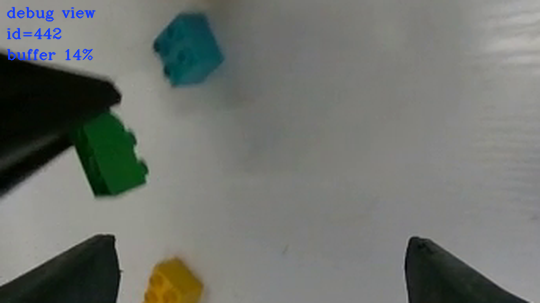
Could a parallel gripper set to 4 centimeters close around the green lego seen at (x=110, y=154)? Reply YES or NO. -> YES.
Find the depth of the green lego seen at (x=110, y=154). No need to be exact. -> 31 centimeters.
